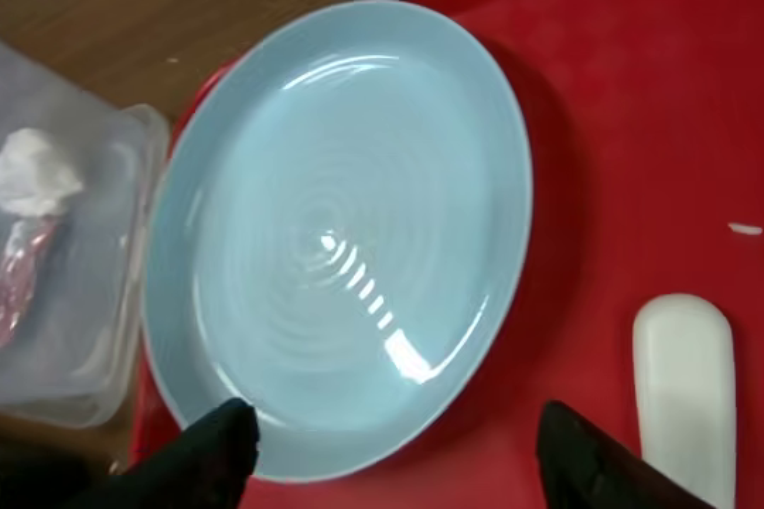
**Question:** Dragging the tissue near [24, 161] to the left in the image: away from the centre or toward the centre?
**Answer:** Away from the centre

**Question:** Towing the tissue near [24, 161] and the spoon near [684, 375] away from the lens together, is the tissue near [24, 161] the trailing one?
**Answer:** No

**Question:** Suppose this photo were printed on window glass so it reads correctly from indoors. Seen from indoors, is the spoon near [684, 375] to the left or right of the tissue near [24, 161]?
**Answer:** Right

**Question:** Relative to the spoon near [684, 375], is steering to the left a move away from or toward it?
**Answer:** Away from

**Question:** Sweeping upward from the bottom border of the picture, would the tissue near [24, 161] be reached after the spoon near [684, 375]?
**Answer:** Yes

